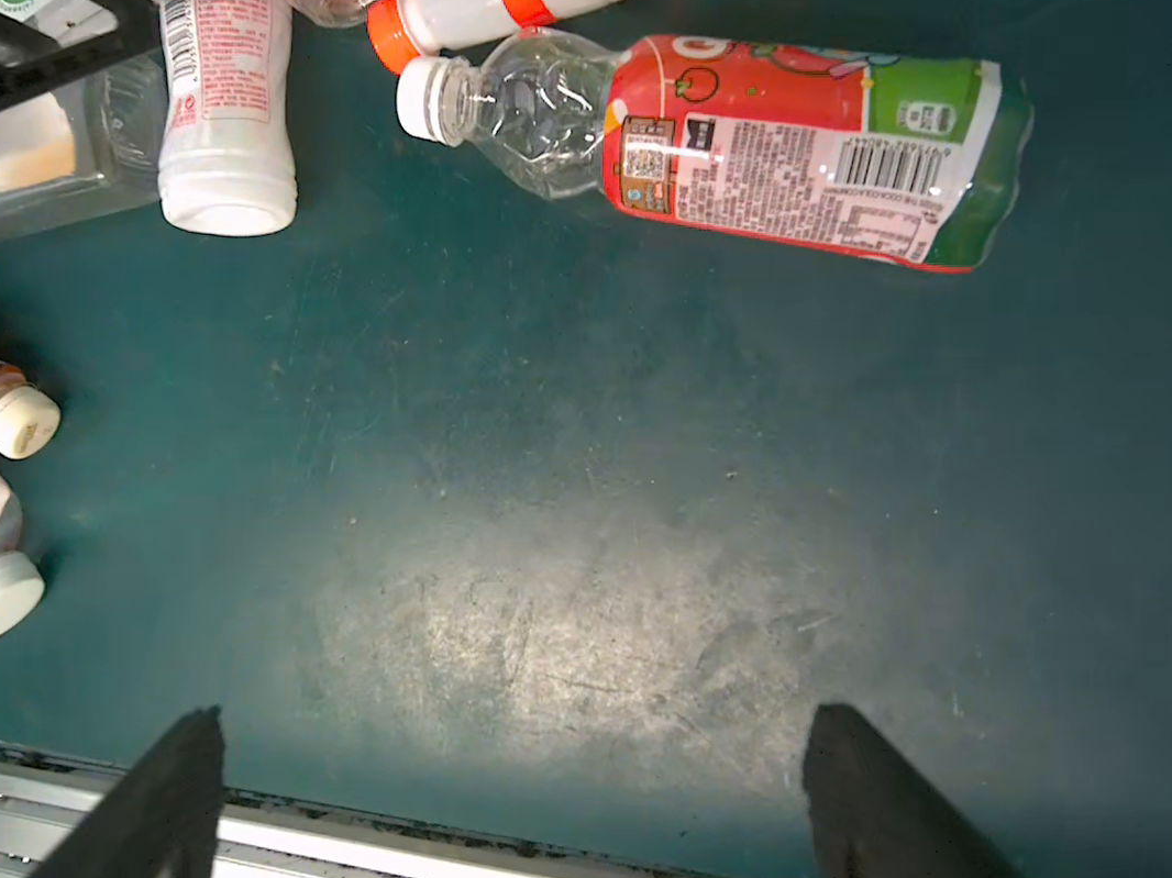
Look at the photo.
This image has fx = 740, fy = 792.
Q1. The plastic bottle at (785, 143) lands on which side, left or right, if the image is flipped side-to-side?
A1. left

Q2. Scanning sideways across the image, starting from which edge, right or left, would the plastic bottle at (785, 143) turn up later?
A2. left

